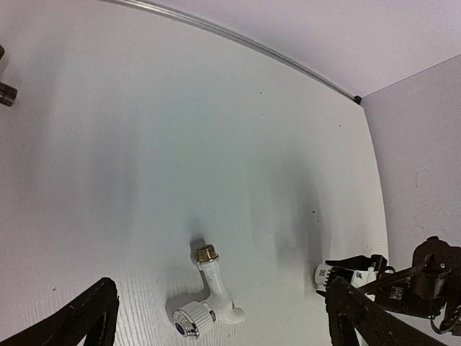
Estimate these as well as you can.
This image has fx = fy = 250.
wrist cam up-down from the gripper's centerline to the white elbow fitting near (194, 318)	Down by 14.0 cm.
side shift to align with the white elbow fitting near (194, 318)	Left by 3.0 cm.
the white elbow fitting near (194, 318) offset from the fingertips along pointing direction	6.5 cm.
